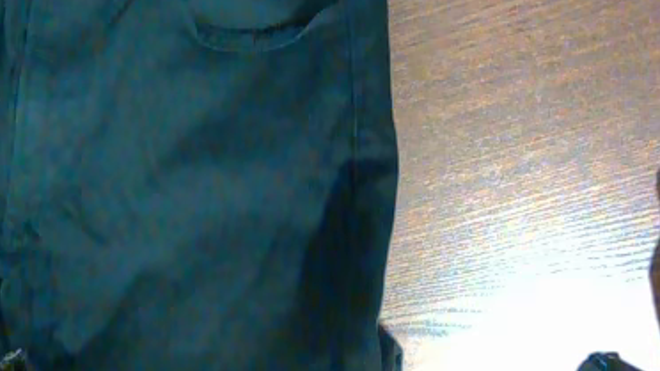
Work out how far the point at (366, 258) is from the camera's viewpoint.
32.7 cm.
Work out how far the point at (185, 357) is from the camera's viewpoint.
33.9 cm.
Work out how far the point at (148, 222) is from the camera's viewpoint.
35.0 cm.
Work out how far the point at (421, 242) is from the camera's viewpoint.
37.5 cm.
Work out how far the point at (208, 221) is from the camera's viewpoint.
34.6 cm.
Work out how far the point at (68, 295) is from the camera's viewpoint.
35.3 cm.
